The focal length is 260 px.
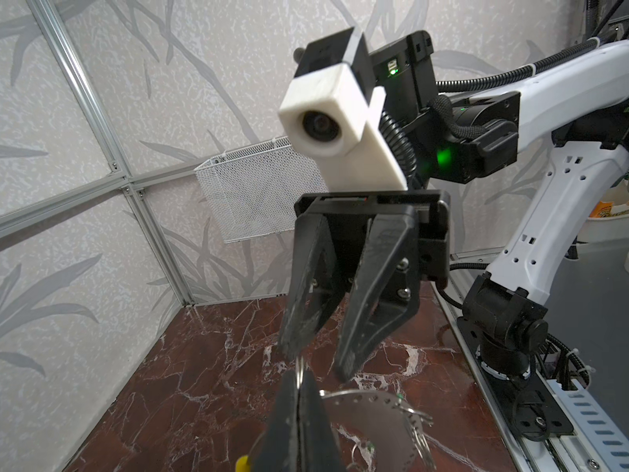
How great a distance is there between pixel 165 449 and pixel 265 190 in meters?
0.502

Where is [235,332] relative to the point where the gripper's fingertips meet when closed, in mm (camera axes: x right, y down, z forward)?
(-190, 173, 550)

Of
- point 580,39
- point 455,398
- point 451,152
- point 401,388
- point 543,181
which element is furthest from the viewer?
point 580,39

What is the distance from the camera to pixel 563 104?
0.270 m

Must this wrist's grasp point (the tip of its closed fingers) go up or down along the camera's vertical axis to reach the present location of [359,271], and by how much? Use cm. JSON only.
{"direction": "up", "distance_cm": 3.4}

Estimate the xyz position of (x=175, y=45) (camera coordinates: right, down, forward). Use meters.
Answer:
(-0.307, -0.394, 0.565)

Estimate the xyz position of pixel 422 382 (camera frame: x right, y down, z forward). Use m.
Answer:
(0.178, 0.226, 0.450)

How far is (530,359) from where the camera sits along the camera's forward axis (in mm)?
422

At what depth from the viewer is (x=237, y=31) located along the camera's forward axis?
54.7cm

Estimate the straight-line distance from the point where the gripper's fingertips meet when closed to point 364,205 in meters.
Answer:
0.106

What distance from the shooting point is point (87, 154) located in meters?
0.599

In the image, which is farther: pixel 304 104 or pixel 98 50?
pixel 98 50

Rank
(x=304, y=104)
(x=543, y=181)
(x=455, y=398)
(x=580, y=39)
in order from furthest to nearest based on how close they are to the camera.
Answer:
(x=580, y=39) → (x=455, y=398) → (x=543, y=181) → (x=304, y=104)

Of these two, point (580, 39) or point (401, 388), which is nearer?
point (401, 388)

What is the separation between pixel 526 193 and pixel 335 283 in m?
0.681

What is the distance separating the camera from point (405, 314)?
0.161 meters

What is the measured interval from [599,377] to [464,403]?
7.53 inches

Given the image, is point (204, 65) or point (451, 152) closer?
point (451, 152)

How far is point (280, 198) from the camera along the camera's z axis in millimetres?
638

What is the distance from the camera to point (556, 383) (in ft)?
1.341

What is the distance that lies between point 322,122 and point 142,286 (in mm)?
775

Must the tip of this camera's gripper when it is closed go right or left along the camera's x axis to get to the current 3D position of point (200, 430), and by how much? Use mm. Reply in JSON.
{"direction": "left", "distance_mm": 195}

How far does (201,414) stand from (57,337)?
12.82 inches

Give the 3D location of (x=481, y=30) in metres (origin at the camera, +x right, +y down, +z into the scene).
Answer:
(0.317, -0.366, 0.522)

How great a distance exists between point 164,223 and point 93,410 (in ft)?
1.436

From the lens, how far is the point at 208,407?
48.7cm

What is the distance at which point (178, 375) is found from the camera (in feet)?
1.863
